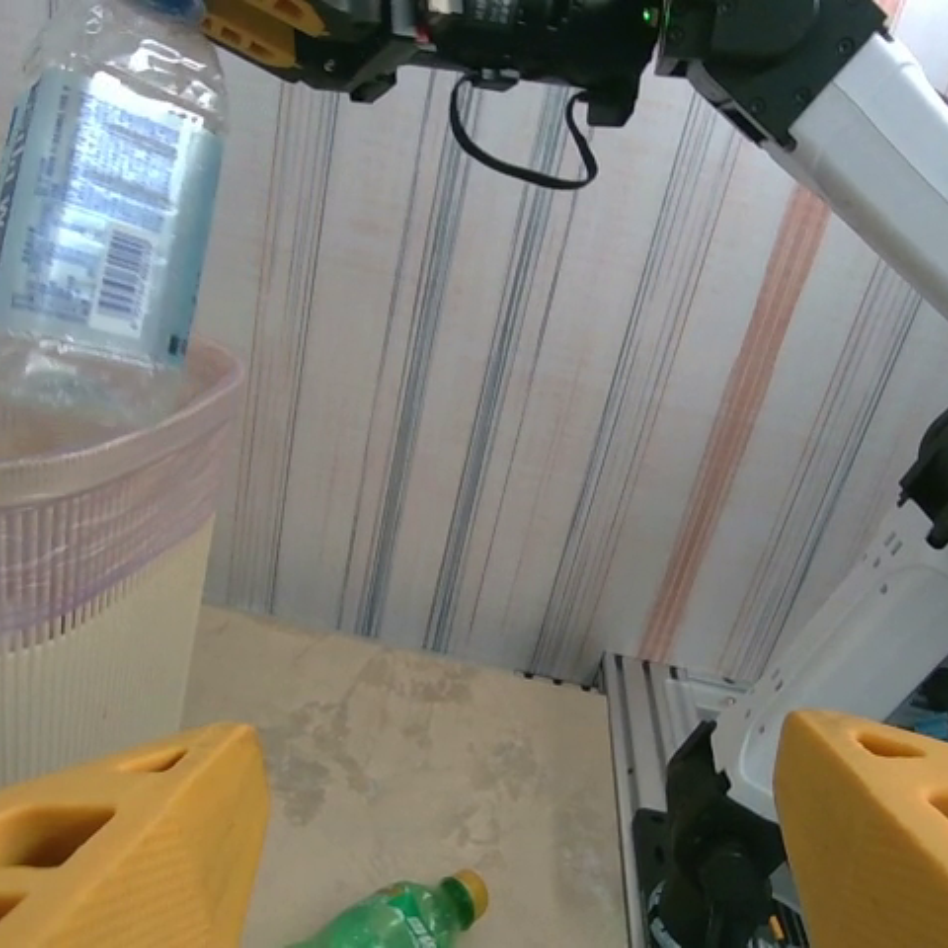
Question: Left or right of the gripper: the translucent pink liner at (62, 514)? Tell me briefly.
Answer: Left, judging by the image.

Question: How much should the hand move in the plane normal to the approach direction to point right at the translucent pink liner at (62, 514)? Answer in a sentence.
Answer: It's 199 mm to the left and 94 mm down in the gripper's frame.

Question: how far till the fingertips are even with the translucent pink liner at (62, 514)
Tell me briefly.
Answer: 223 mm ahead.

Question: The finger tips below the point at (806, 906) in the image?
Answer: No.

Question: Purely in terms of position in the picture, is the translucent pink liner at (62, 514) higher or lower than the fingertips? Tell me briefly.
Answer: The translucent pink liner at (62, 514) is higher in the picture.

